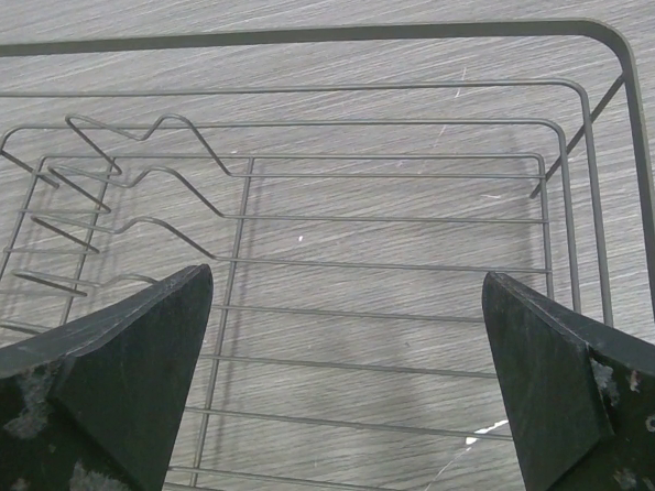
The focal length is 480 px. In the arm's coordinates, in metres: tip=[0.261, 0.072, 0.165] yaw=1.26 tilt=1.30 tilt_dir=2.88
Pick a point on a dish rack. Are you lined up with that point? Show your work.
Dish rack: pixel (351, 235)
Where the gripper would land if lowered vertically: (393, 358)
Gap right in the picture ≈ -0.026 m
Gap up in the picture ≈ 0.081 m
Picture right, in the arm's axes = (cos(yaw), sin(yaw)) = (cos(1.26), sin(1.26)) = (0.306, 0.952)
Picture up, in the arm's axes = (-sin(yaw), cos(yaw)) = (-0.952, 0.306)
Move = gap right * picture right + gap up * picture up = -0.026 * (0.306, 0.952) + 0.081 * (-0.952, 0.306) = (-0.085, 0.000) m
Goal = tip + move = (0.261, 0.072) + (-0.085, 0.000) = (0.176, 0.072) m
Length of the move = sqrt((-0.085)^2 + 0.000^2) = 0.085 m
Lined up (within 0.02 m)? 0.085 >= 0.02, so no
